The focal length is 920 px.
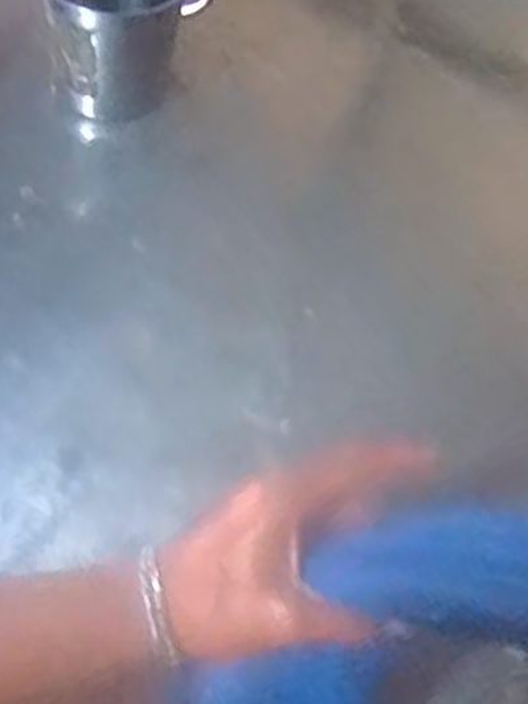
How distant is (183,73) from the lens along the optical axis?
845mm

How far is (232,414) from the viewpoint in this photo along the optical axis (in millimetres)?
661

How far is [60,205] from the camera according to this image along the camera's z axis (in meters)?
0.765

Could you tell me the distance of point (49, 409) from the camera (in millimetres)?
642

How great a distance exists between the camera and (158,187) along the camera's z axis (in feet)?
2.576

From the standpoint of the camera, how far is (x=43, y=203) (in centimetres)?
76.4

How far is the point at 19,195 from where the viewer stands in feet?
2.488

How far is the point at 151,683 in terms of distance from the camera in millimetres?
440

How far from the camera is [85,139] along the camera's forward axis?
0.817 metres
